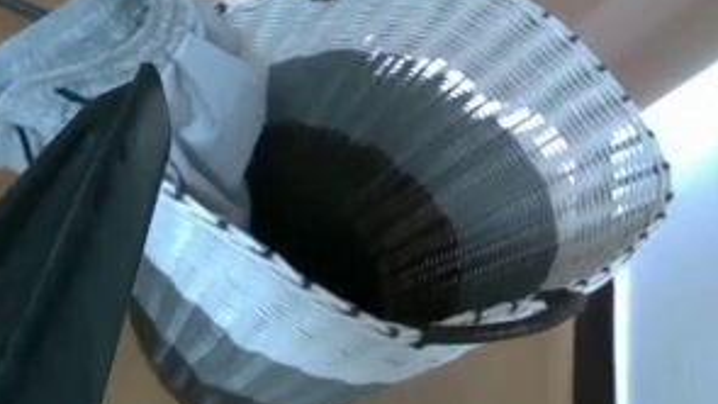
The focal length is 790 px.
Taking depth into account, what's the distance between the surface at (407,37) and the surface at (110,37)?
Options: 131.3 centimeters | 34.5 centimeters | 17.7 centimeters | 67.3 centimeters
34.5 centimeters
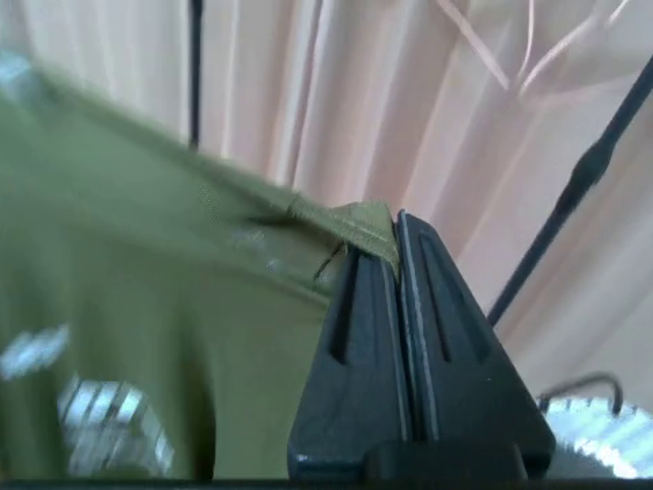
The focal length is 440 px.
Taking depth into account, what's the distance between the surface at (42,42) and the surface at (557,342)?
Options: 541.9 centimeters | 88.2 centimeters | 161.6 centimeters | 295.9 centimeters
161.6 centimeters
